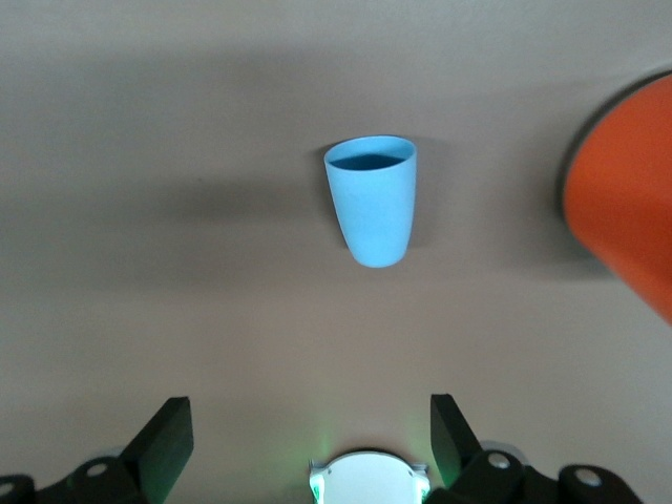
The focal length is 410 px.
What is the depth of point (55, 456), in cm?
65.2
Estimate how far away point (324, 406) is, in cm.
56.5
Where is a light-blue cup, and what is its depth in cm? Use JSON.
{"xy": [389, 188], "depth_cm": 32.8}
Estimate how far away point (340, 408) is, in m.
0.57
